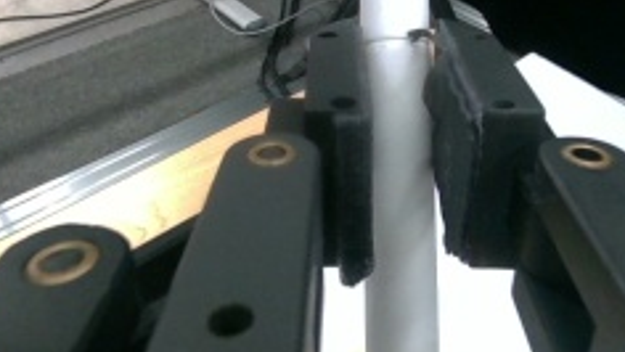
Tell me how far it is between the point at (75,43) and the pen located at (398,215). Use cm. A rough figure will do. roughly 161 centimeters
Tell me how far it is between the point at (229,107) and the point at (342,133). Use cm. A rough figure will do. roughly 133 centimeters
Tell me how far it is between the point at (332,112) and the point at (570,181). Use cm. A rough figure will do. roughly 4 centimeters
Tell me how far it is between the point at (258,3) and the point at (173,80). Use cm. A rough figure will do. roughly 42 centimeters
